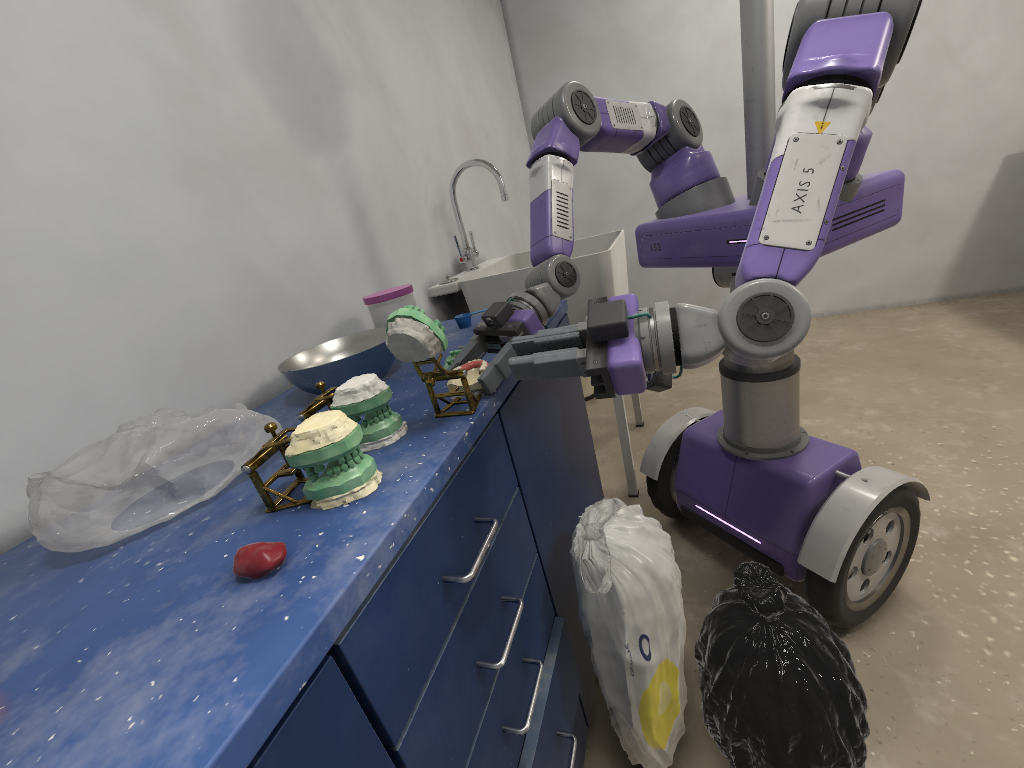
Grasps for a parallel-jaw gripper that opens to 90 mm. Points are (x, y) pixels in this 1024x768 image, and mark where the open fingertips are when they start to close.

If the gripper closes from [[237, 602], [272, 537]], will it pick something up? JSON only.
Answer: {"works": true}

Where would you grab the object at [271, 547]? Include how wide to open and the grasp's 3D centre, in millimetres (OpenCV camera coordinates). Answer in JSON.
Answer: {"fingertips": [[221, 570], [311, 553]], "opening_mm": 81, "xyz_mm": [-202, 146, 353]}

